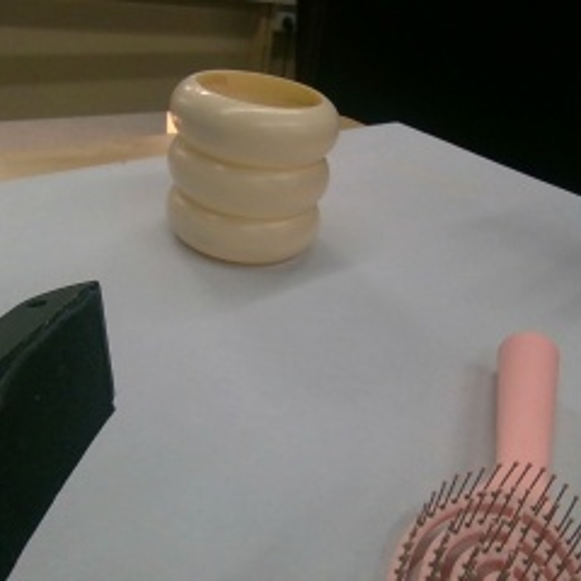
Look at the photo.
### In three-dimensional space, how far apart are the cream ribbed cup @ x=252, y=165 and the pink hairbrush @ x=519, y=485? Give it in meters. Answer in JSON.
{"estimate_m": 0.208}

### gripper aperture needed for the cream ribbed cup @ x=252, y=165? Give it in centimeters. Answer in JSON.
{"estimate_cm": 9.5}

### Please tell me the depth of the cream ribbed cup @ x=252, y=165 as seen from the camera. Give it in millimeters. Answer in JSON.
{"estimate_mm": 297}

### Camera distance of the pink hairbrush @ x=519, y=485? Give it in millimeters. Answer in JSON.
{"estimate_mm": 197}

